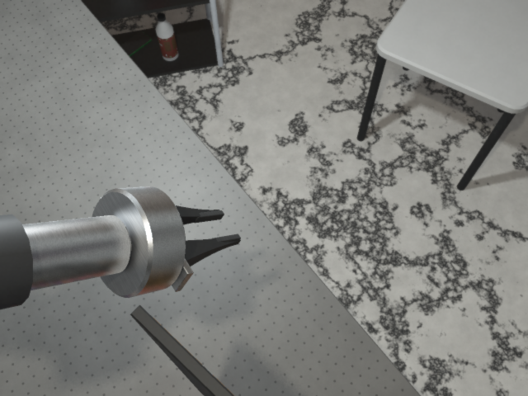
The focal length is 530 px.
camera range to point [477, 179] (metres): 1.80
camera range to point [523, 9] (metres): 1.53
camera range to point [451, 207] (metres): 1.75
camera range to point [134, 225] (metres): 0.37
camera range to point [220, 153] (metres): 1.86
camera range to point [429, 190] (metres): 1.78
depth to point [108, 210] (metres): 0.39
